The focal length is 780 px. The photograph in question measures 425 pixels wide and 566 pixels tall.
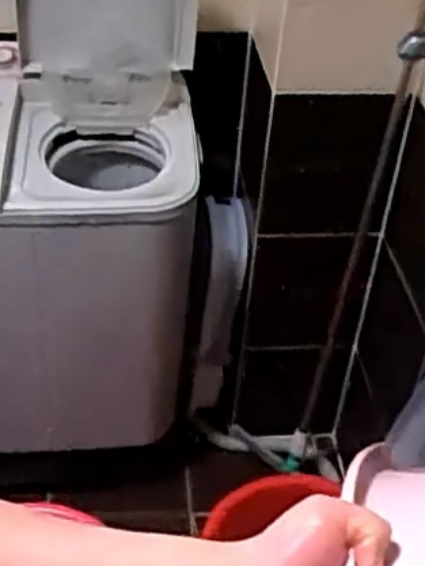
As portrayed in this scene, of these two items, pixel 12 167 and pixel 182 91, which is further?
pixel 182 91

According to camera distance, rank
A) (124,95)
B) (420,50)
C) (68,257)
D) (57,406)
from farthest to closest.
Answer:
(57,406)
(124,95)
(68,257)
(420,50)

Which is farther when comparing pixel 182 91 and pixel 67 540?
pixel 182 91

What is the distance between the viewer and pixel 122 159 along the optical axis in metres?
1.489

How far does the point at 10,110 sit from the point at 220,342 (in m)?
0.799

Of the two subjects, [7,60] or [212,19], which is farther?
[212,19]

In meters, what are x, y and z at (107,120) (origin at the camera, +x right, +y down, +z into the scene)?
(-0.200, -0.311, 1.465)

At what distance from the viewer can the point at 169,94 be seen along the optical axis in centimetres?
147.6

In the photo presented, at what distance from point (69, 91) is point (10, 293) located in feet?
1.304

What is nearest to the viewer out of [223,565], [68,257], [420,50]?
[223,565]

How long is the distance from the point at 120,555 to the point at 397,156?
45.46 inches

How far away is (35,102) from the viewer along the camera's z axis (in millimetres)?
1446

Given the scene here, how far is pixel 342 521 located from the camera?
438mm

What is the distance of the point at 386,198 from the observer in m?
1.530

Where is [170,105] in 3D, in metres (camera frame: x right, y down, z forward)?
(-0.082, -0.347, 1.500)

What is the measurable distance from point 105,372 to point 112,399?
0.089 m

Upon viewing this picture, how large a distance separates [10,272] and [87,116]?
35.4 centimetres

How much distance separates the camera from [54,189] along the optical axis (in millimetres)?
1337

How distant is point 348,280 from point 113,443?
623 millimetres

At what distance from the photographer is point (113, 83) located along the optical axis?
1.436 m

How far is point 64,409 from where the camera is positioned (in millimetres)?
1637

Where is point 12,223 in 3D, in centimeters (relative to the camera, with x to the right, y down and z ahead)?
(-32.2, -9.6, 123.9)

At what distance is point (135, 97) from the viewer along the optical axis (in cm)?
145.2
